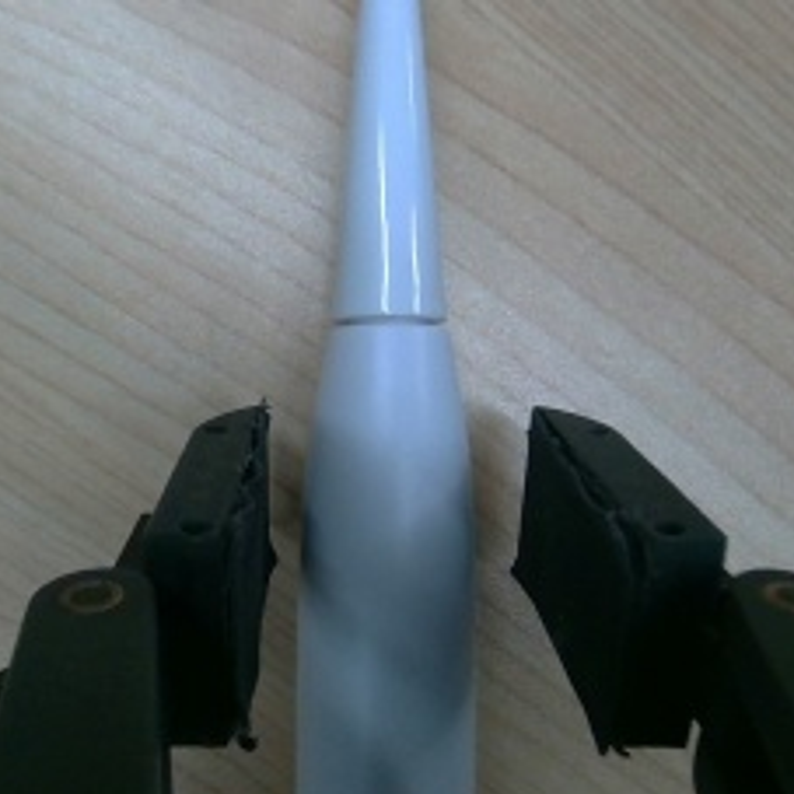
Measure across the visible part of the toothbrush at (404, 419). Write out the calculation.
Physical size ≈ 1.7 cm
Endpoints: (316, 419), (463, 419)
Size in pixels = 463 - 316 = 147 px
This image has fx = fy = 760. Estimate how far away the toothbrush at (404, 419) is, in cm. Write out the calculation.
Distance = focal length × physical size / size in pixels = 760 × 1.7 / 147 = 8.8 cm
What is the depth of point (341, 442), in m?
0.088
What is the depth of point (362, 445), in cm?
8.7
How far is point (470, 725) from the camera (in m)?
0.090
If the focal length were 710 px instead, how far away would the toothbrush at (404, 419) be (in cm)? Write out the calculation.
Distance = focal length × physical size / size in pixels = 710 × 1.7 / 147 = 8.2 cm
